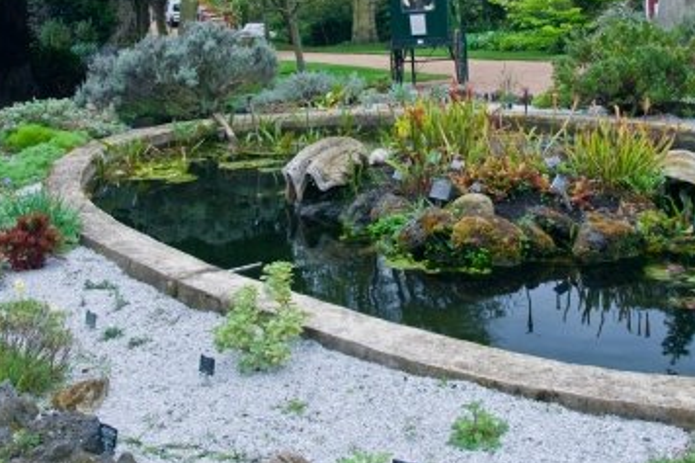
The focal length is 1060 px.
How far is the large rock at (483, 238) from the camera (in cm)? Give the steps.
Edges: (450, 240), (524, 240)
True span ~ 38.8 cm
Span in the image = 524 - 450 = 74 px
Distance = focal length * true span / span in the image = 1060 * 38.8 / 74 = 555.8 cm
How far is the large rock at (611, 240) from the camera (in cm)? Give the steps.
Edges: (572, 244), (642, 244)
True span ~ 37.0 cm
Span in the image = 642 - 572 = 70 px
Distance = focal length * true span / span in the image = 1060 * 37.0 / 70 = 560.3 cm
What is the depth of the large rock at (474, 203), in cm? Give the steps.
Edges: (447, 207), (494, 208)
True span ~ 26.4 cm
Span in the image = sqrt((494 - 447)**2 + (208 - 207)**2) = 47 px
Distance = focal length * true span / span in the image = 1060 * 26.4 / 47 = 595.4 cm
